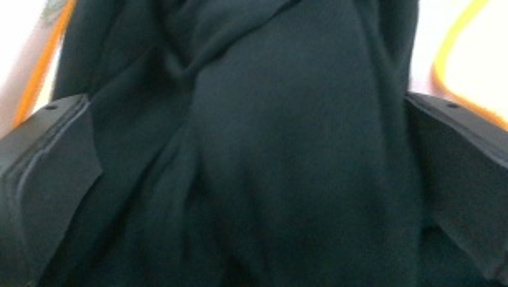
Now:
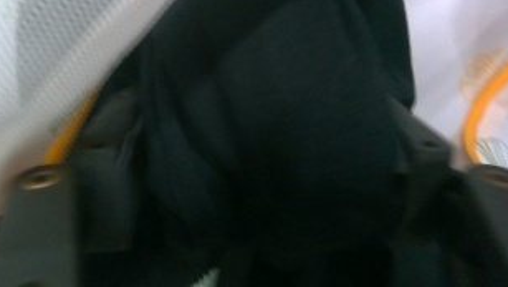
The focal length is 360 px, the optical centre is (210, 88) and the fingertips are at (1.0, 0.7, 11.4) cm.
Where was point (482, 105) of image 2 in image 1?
[453, 38]
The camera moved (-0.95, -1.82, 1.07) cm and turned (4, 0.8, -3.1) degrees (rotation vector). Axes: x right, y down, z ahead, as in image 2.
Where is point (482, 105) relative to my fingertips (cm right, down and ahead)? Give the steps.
In image 1: (453, 38)
Lens distortion: small
Without the rotation = (453, 38) rotated by (-4, -0.8, 3.1) degrees = (446, 77)
Disparity in x = 446 − 482 = -36 px
Pixels from centre = 446 − 210 = 236 px
Depth = (focal length × move right − pixels from centre × move ahead) / disparity = (360 × (-0.95) − 236 × 1.07) / (-36) = (-342 − 252.52) / (-36) = -594.52 / (-36) = 16.5 cm
Right of the camera = (x − centre x) × depth / focal length = (482 − 210) × 16.5 / 360 = 12.5 cm
Down from the camera = (y − centre y) × depth / focal length = (105 − 88) × 16.5 / 360 = 0.8 cm
From the fingertips = (right, down, depth) − fingertips = (12.5, 0.8, 16.5) − (1.0, 0.7, 11.4) = (11.5, 0.1, 5.1) cm
Between the fingers? no
